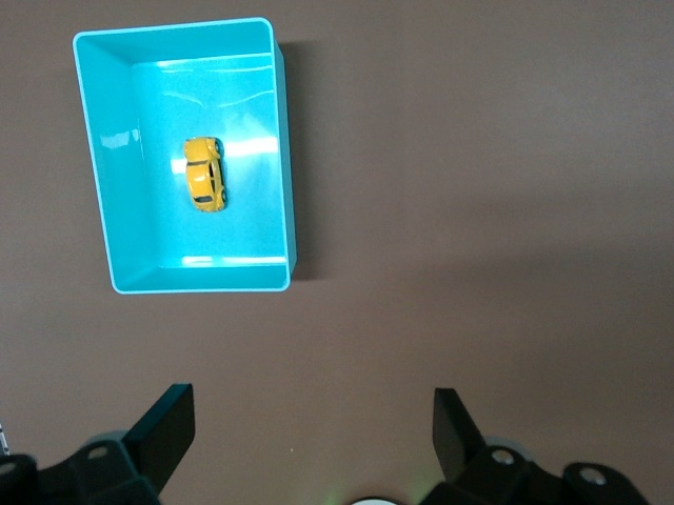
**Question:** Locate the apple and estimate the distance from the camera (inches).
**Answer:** I don't see the apple anywhere in the frame.

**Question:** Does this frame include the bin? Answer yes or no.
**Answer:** Yes

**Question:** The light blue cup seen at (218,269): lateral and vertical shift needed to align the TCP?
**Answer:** I don't see a light blue cup.

